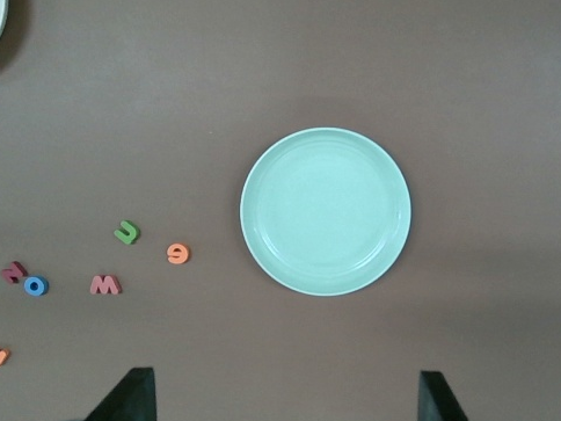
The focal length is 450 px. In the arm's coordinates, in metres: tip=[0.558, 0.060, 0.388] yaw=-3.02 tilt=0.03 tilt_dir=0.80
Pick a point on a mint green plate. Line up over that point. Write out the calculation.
Mint green plate: pixel (326, 210)
Going straight down, the gripper lands at: (316, 223)
Error right in the picture ≈ 0.012 m
Error up in the picture ≈ 0.016 m
Picture right, in the arm's axes = (cos(yaw), sin(yaw)) = (cos(-3.02), sin(-3.02)) = (-0.993, -0.121)
Picture up, in the arm's axes = (-sin(yaw), cos(yaw)) = (0.121, -0.993)
Move = error right × picture right + error up × picture up = 0.012 × (-0.993, -0.121) + 0.016 × (0.121, -0.993) = (-0.010, -0.017) m
Goal = tip + move = (0.558, 0.060) + (-0.010, -0.017) = (0.548, 0.043) m
Distance to move = √((-0.010)² + (-0.017)²) = 0.01972 m
Already lined up (within 0.02 m)? 0.01972 < 0.02, so yes
